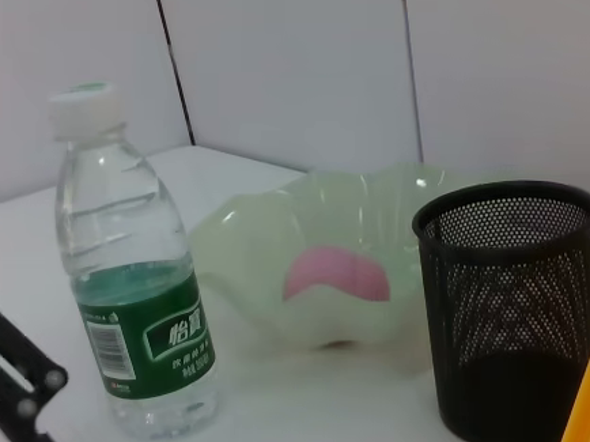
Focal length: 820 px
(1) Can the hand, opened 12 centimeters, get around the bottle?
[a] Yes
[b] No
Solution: a
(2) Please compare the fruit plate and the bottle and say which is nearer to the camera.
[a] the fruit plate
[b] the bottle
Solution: b
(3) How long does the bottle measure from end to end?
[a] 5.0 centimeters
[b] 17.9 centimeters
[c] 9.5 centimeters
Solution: b
